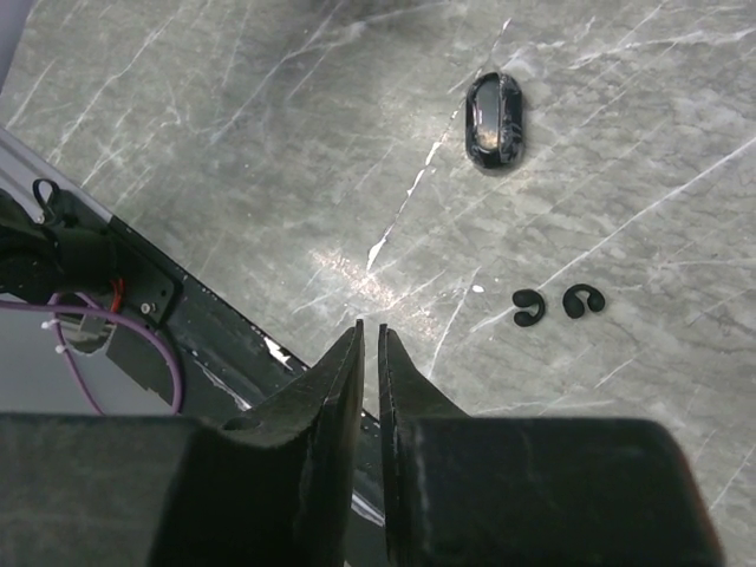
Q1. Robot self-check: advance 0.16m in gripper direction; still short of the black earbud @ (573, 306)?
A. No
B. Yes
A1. A

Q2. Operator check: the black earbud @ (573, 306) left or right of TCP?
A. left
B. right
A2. B

